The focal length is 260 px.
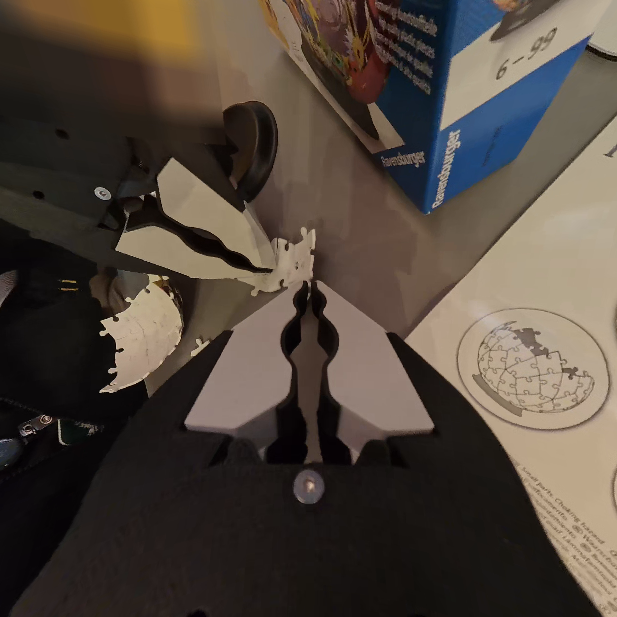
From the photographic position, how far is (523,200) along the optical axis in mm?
118

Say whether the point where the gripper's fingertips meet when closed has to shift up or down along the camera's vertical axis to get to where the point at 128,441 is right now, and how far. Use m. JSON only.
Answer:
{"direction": "down", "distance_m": 0.046}

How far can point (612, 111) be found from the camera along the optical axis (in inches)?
4.06

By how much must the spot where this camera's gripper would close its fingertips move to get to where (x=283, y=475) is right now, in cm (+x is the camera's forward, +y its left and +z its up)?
(-10.1, 0.5, -4.8)

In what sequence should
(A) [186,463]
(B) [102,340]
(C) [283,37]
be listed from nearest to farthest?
(A) [186,463]
(C) [283,37]
(B) [102,340]

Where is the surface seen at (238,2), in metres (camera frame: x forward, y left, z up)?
(0.235, 0.064, 0.278)

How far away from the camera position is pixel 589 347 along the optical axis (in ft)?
0.340

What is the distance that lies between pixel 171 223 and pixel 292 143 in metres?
0.113

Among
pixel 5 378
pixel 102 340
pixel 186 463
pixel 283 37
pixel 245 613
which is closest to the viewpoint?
pixel 245 613

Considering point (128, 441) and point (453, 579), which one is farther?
point (128, 441)

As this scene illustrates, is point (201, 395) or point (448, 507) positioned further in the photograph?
point (201, 395)

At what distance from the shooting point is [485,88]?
7.5cm

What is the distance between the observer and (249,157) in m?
0.199

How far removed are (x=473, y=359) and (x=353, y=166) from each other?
0.132 meters

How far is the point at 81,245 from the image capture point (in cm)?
13.2

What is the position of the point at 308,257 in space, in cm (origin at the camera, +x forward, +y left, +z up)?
(16.8, 0.0, 3.3)

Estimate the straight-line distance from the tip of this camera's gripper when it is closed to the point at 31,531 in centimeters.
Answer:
33.5

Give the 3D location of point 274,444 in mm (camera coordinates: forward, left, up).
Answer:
(186, 24, -98)

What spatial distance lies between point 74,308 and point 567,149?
0.450m

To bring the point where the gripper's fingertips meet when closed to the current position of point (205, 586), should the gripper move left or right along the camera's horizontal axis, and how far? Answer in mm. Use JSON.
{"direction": "left", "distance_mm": 16}

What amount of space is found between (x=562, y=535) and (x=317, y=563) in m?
0.131

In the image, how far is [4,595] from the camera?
0.693 feet

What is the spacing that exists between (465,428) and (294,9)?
19.5 centimetres

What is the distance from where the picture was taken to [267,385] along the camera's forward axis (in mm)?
74

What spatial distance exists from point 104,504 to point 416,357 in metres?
0.085

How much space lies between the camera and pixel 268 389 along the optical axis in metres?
0.073

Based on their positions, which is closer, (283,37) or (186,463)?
(186,463)
